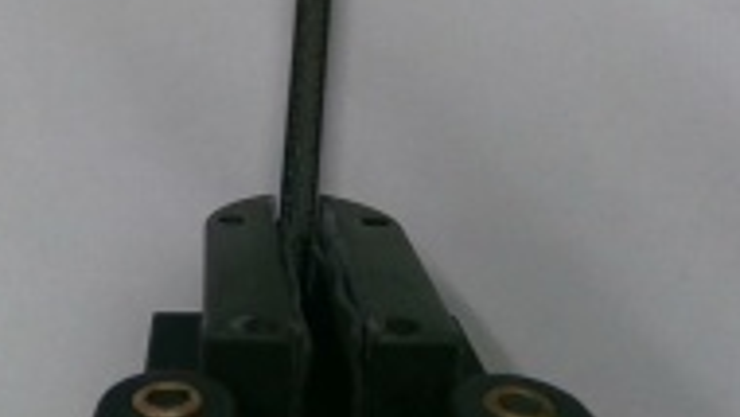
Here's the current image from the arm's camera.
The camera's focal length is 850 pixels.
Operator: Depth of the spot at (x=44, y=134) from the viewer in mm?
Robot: 116 mm
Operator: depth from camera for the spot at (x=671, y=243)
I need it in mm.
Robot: 118 mm
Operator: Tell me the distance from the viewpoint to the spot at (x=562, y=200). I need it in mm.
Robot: 119 mm
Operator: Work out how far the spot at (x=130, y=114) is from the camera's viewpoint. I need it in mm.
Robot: 118 mm
